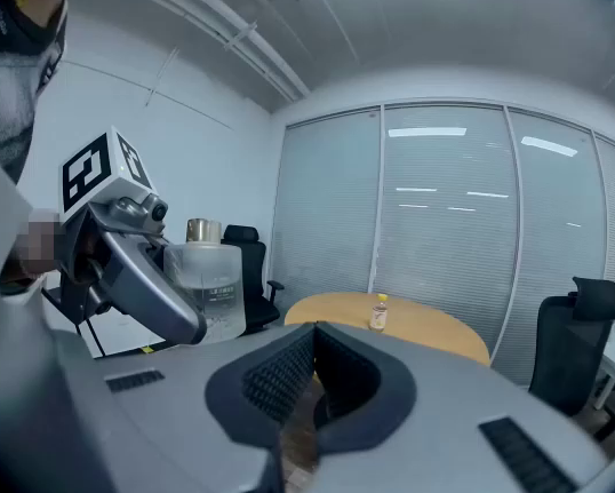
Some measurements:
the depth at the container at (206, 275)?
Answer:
0.4 ft
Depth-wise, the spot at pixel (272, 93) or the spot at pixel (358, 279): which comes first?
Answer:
the spot at pixel (358, 279)
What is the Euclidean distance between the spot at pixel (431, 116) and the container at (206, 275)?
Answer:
5.9 ft
